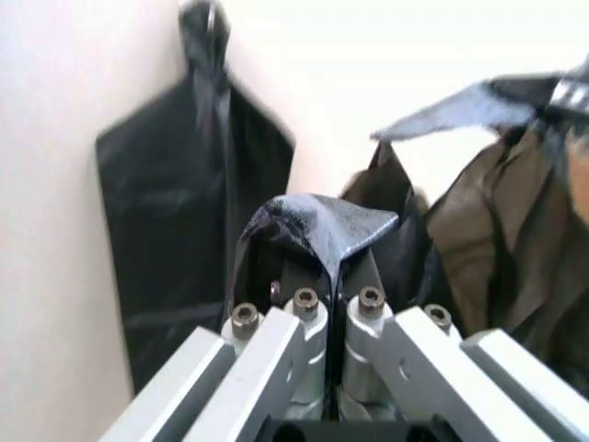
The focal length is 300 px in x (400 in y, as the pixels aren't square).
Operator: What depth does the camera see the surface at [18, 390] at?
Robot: Roughly 35.8 cm
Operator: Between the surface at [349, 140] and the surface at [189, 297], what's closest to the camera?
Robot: The surface at [189, 297]
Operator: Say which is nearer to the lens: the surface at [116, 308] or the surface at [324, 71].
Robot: The surface at [116, 308]
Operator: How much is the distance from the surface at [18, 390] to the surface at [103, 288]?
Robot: Roughly 12.7 cm
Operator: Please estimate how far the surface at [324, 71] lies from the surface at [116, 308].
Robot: Roughly 43.7 cm
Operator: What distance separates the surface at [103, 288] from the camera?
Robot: Roughly 38.9 cm
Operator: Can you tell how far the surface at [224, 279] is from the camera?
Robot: Roughly 42.1 cm
